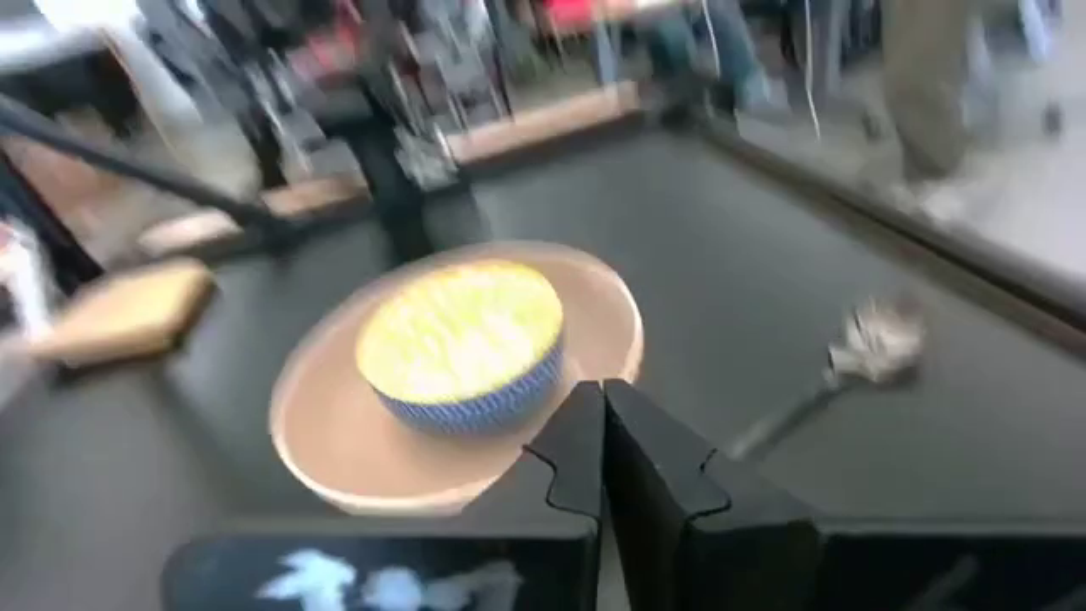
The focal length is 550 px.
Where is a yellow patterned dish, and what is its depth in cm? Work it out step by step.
Location: (462, 338)
Opposite edges: (359, 365), (560, 334)
Size in the image = √((560 - 359)² + (365 - 334)²) = 203 px
Real size ≈ 11.4 cm
Distance = focal length × real size / size in the image = 550 × 11.4 / 203 = 30.9 cm
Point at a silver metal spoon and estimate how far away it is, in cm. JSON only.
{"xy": [876, 355], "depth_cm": 31.8}
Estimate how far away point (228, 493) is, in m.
0.34
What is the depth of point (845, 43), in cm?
272.1
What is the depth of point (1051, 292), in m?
0.31
